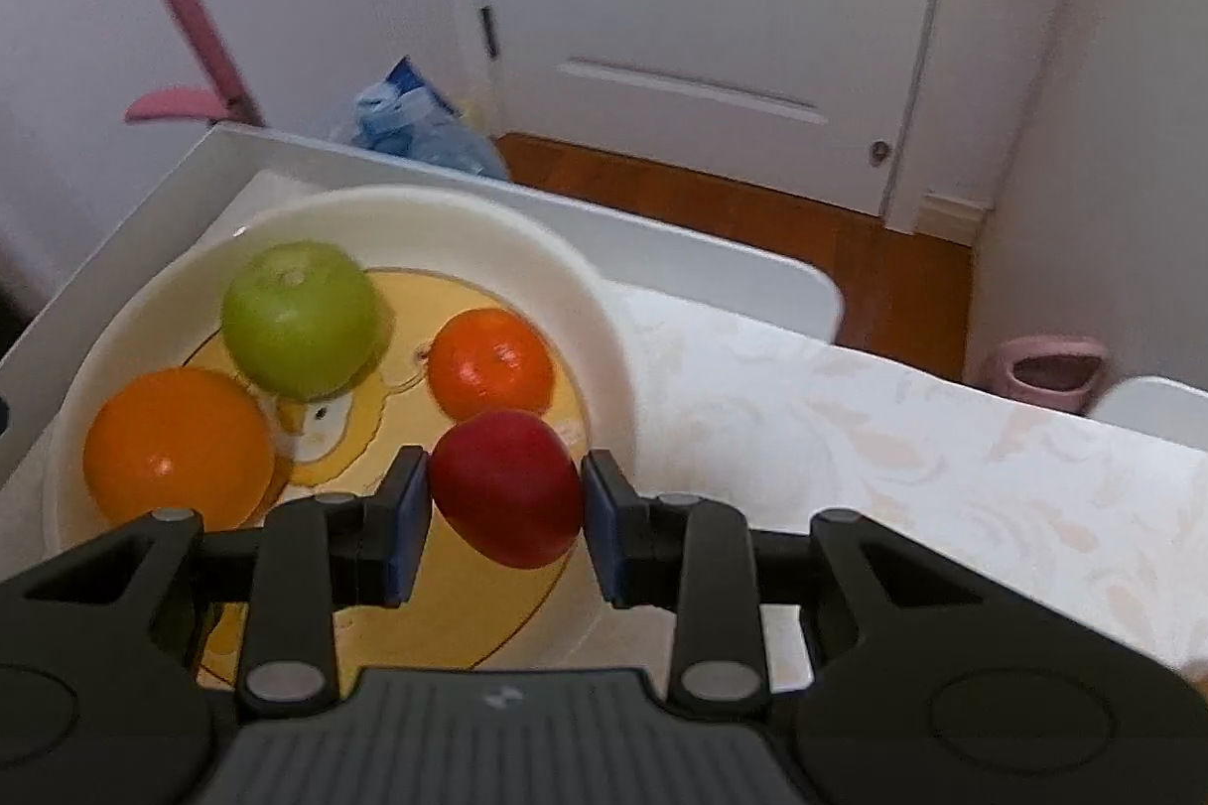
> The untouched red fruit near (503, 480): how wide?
Approximately 26mm
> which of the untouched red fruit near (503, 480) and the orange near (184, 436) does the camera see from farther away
The orange
